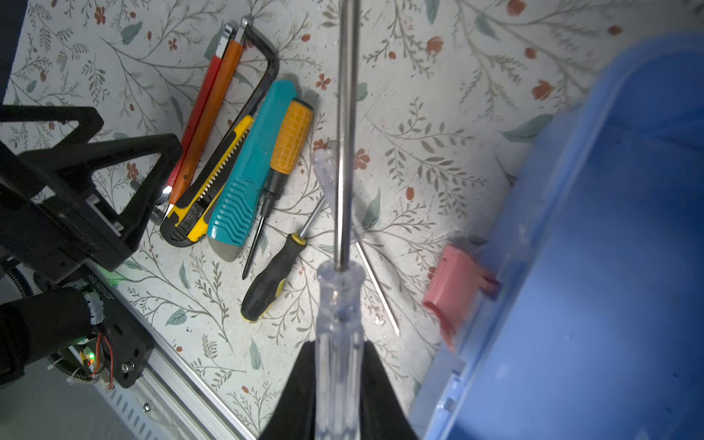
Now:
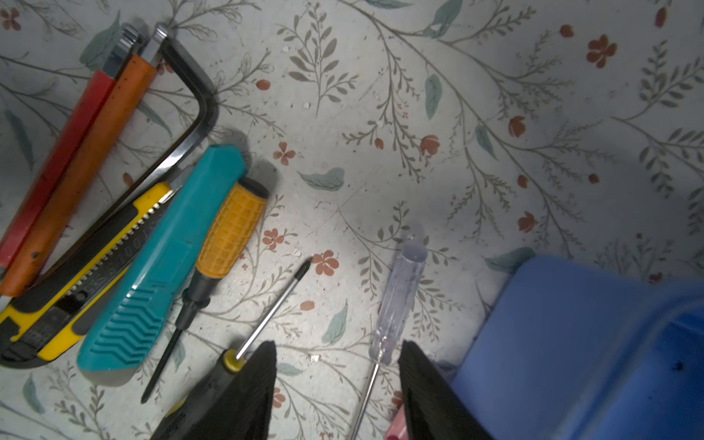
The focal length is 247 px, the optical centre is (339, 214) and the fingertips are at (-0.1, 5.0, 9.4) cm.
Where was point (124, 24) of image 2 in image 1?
[225, 24]
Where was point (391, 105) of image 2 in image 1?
[398, 23]
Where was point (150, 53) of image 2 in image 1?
[239, 36]
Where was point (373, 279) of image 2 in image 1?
[399, 167]
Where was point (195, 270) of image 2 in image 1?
[270, 169]
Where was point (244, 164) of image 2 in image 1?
[296, 92]
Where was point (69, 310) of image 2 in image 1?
[202, 206]
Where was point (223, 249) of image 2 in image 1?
[285, 147]
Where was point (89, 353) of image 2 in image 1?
[213, 226]
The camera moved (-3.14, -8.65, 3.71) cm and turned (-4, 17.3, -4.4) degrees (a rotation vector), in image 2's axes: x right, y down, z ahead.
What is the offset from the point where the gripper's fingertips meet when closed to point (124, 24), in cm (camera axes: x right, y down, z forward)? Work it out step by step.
Same point in image 1: (225, 24)
Lens distortion: small, but non-square pixels can throw off triangulation
Depth: about 13.4 cm
Right of the camera: about -11.7 cm
Down from the camera: about -9.7 cm
From the fingertips = (right, down, depth) - fingertips = (-11.7, -9.7, 13.4) - (-0.1, 5.0, 9.4) = (-11.6, -14.7, 4.0) cm
Is that point where the fingertips would close? no
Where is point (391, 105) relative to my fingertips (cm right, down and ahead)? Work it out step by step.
Same point in image 1: (398, 23)
Lens distortion: small, but non-square pixels can throw off triangulation
Depth: about 14.7 cm
Right of the camera: about 3.1 cm
Down from the camera: about -6.1 cm
From the fingertips = (right, down, depth) - fingertips = (3.1, -6.1, 14.7) - (-0.1, 5.0, 9.4) = (3.2, -11.1, 5.3) cm
Is that point where the fingertips would close? no
